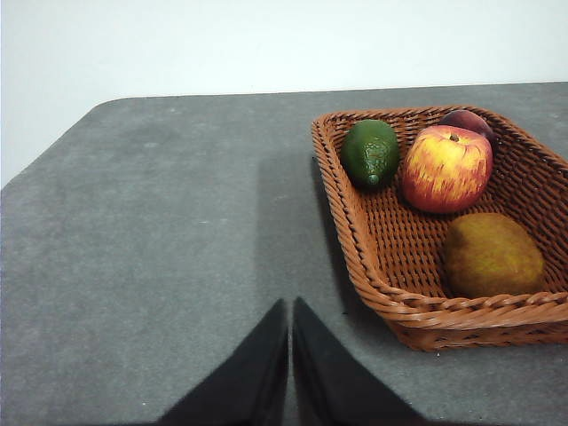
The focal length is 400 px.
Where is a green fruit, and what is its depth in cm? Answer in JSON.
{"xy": [371, 153], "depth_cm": 36.1}
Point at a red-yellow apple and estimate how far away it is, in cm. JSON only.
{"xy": [445, 169], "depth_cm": 31.4}
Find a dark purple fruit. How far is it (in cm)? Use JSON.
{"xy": [466, 120], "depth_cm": 37.1}
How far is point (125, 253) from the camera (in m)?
0.331
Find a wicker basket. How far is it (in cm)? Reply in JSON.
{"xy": [366, 257], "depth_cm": 22.6}
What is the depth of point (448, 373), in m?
0.235
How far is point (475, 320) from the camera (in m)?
0.193
